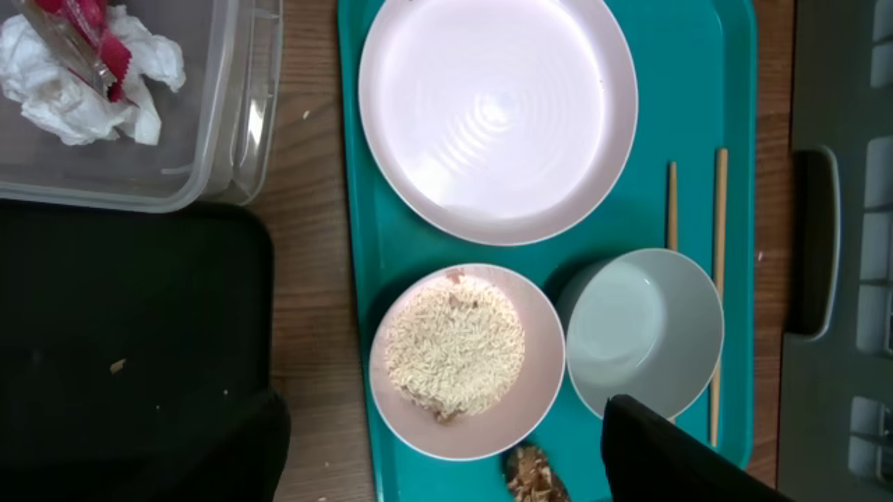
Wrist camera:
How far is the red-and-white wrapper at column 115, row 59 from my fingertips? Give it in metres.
approximately 0.206 m
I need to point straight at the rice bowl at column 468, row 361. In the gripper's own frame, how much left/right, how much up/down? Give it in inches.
right: 0.6 in, down: 4.9 in
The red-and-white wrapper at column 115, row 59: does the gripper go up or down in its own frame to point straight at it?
up
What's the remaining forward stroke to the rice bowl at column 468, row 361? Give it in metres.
approximately 0.167 m
